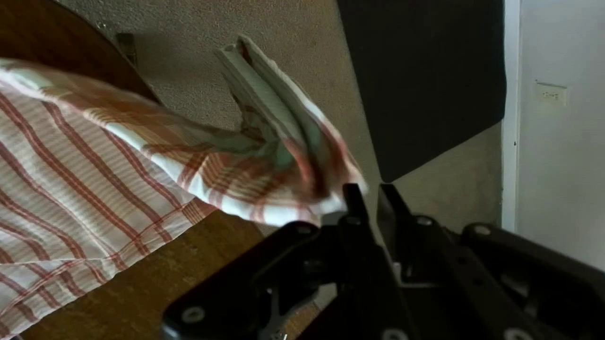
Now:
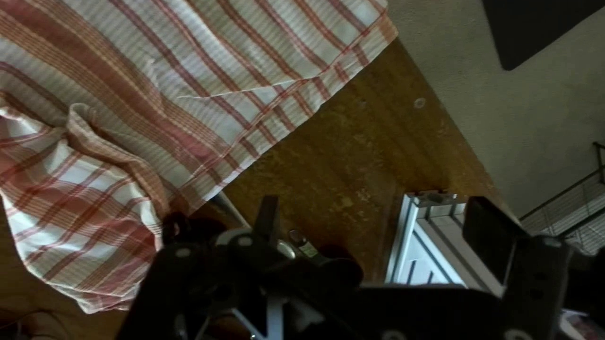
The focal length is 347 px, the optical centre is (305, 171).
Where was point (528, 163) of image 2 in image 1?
hidden
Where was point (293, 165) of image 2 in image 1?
[111, 304]
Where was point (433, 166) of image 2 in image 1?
hidden
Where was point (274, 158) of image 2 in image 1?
[87, 298]
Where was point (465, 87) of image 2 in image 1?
hidden
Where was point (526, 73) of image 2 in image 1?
[402, 186]
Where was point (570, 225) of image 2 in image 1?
hidden
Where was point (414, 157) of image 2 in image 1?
hidden
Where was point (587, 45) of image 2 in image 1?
[449, 171]
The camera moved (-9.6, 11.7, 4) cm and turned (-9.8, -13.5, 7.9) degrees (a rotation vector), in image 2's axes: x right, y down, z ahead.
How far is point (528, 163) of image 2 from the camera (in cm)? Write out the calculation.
In image 1: hidden, so can't triangulate
Depth by eye ≈ 162.6 cm
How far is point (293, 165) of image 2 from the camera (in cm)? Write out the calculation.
In image 1: (111, 304)
Lens distortion: small
Corrected for the turn = (111, 304) rotated by (9.8, 13.5, -7.9) degrees = (227, 248)
Parallax in y = 248 - 165 = 83 px
Pixels from centre = 248 - 171 = 77 px
Depth = (focal length × move down - pixels from centre × move ahead) / parallax = (347 × 11.7 - 77 × 4) / 83 = (4059.9 - 308) / 83 = 3751.9 / 83 = 45.2 cm
